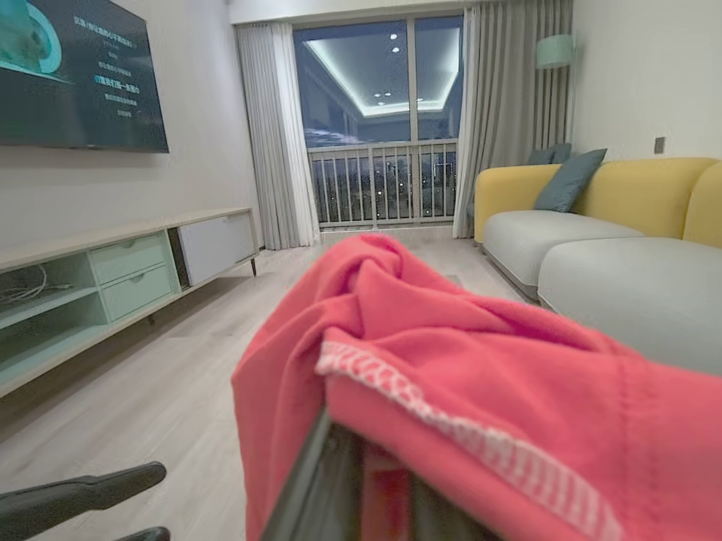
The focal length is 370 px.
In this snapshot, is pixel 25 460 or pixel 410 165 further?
pixel 410 165

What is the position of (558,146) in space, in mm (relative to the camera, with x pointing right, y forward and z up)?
(1832, 3353, 1154)

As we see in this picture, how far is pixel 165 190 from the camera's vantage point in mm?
2486

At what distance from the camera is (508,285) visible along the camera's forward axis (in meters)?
2.221

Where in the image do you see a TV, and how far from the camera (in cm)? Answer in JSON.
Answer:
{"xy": [37, 67], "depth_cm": 157.5}

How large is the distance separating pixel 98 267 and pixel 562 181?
2.744 meters

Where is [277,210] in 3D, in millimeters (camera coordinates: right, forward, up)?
(-878, 3998, 626)

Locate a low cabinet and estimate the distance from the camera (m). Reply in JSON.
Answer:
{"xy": [77, 293], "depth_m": 1.414}

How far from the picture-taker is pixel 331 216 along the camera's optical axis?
14.314 feet

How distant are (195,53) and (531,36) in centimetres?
302.6

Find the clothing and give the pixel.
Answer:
[474, 391]

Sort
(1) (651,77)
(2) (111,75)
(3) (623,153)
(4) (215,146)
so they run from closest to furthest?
(2) (111,75), (1) (651,77), (3) (623,153), (4) (215,146)

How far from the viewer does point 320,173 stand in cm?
425.8

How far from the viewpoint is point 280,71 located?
12.178 ft

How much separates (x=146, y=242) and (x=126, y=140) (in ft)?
2.337

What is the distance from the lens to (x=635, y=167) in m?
1.939

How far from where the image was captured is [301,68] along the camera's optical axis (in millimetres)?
4134

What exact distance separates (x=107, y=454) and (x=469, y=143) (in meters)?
3.705

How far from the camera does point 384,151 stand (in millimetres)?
4164

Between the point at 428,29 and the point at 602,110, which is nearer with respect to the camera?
the point at 602,110
